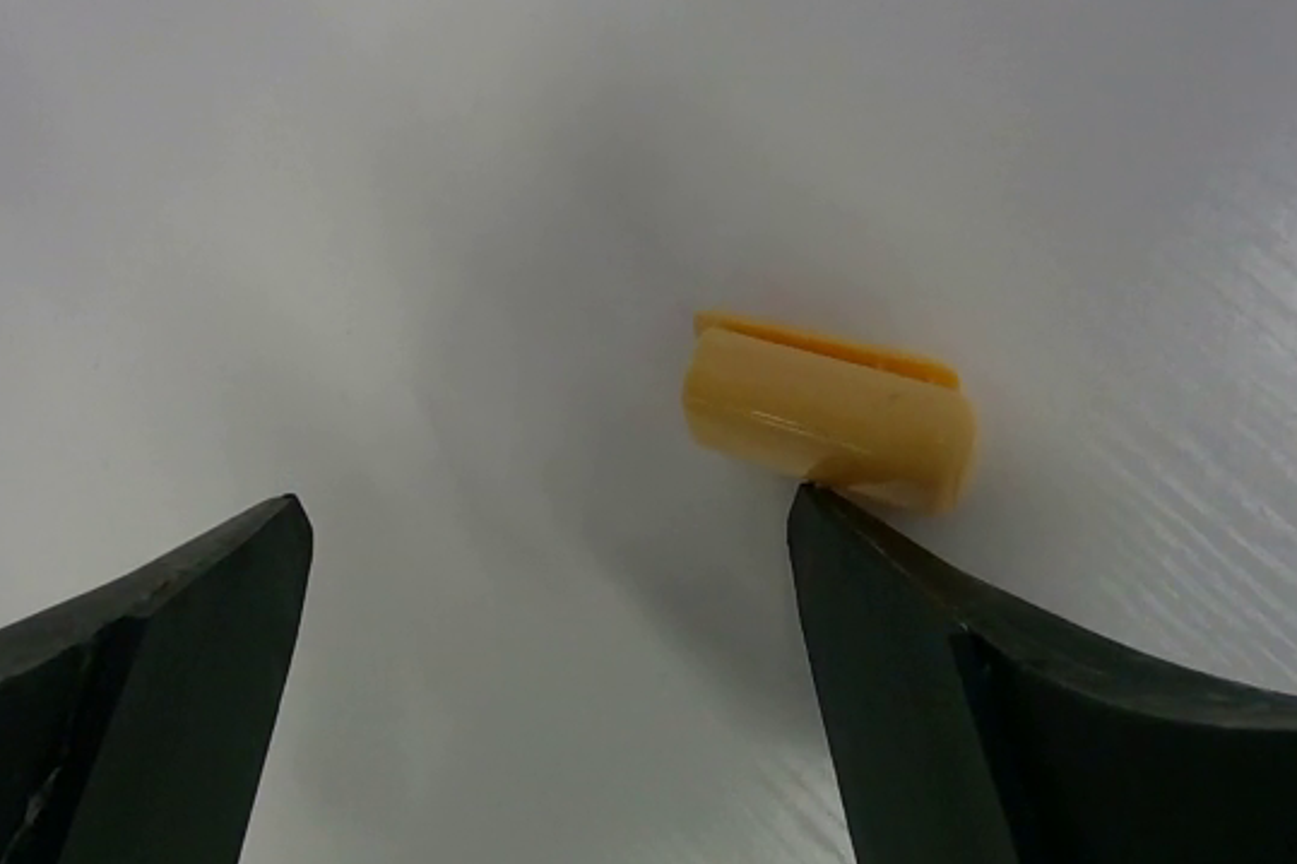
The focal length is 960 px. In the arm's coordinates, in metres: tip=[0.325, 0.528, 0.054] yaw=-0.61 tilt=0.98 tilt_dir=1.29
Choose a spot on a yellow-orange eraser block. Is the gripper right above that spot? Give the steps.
Yellow-orange eraser block: at (824, 412)
Spot straight below the gripper: (596, 503)
Offset right in the image ≈ 0.042 m
Offset up in the image ≈ 0.015 m
Image right, in the arm's axes = (cos(yaw), sin(yaw)) = (cos(-0.61), sin(-0.61)) = (0.820, -0.573)
Image up, in the arm's axes = (-sin(yaw), cos(yaw)) = (0.573, 0.820)
Move = offset right × image right + offset up × image up = 0.042 × (0.820, -0.573) + 0.015 × (0.573, 0.820) = (0.043, -0.012) m
Goal = tip + move = (0.325, 0.528) + (0.043, -0.012) = (0.368, 0.516) m
Length of the move = √(0.043² + (-0.012)²) = 0.045 m
Lined up (within 0.02 m)? 0.045 ≥ 0.02, so no
